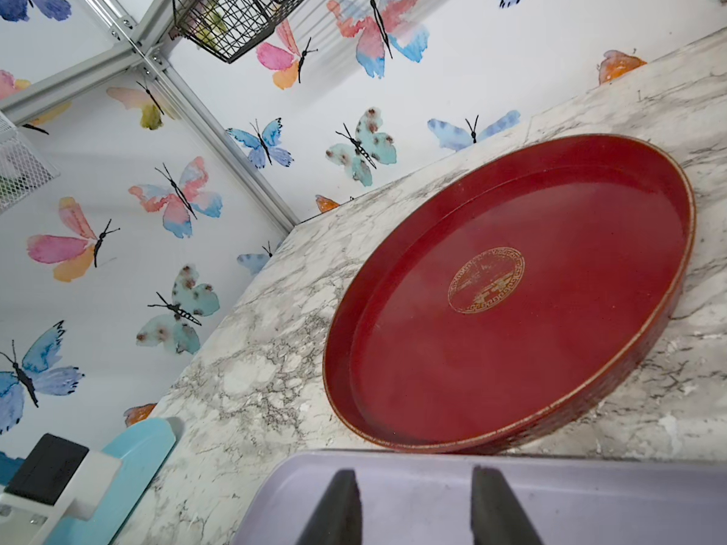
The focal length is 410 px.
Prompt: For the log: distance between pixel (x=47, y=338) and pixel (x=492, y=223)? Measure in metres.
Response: About 0.626 metres.

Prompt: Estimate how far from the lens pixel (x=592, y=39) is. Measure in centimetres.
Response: About 44.8 centimetres.

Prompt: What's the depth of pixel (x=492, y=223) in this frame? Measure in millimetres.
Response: About 385 millimetres.

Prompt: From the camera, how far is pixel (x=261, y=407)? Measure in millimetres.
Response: About 430 millimetres.

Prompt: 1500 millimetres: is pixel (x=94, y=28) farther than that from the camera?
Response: No.

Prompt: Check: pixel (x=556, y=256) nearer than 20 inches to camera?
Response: Yes.

